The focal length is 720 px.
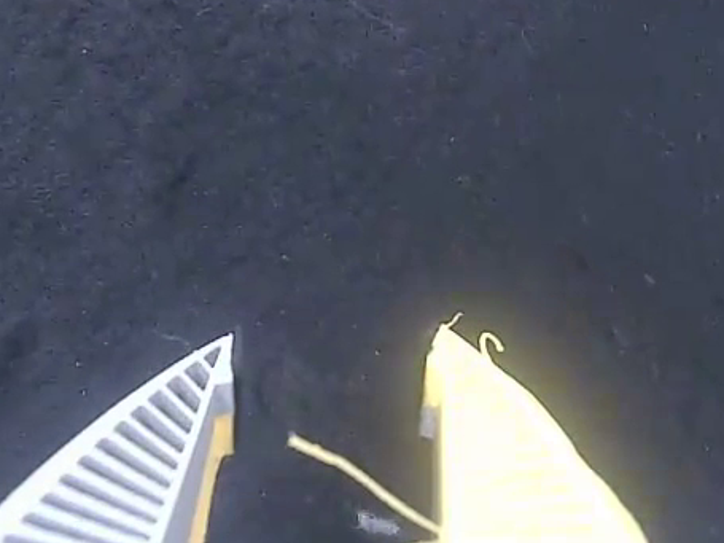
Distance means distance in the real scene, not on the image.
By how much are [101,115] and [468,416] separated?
0.17 metres

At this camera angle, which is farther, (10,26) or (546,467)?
(10,26)

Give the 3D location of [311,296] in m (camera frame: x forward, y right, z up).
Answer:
(0.233, -0.017, -0.008)

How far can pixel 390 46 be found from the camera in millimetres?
270

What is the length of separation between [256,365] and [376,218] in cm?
6.6

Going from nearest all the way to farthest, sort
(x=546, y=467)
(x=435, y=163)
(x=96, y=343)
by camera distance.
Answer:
(x=546, y=467) < (x=96, y=343) < (x=435, y=163)

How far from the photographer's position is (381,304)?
240 mm

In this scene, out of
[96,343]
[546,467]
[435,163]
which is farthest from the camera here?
[435,163]

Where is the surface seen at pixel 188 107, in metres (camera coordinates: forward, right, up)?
(0.238, -0.058, 0.055)

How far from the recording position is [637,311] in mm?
272

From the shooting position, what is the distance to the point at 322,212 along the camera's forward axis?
24.3 cm

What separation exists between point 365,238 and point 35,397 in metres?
0.11

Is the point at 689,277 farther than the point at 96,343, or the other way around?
the point at 689,277

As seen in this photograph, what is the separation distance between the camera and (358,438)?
0.23m

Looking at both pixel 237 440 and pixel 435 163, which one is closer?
pixel 237 440

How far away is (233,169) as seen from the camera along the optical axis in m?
0.24

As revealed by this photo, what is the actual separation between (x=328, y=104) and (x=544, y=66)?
95 mm

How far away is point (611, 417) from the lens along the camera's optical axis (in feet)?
0.84

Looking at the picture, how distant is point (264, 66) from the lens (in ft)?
0.82

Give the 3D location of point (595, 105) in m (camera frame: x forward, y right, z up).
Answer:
(0.294, 0.093, 0.066)

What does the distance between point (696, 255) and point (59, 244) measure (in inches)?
9.15

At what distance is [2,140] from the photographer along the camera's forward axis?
0.21 metres

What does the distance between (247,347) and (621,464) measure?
0.13 meters
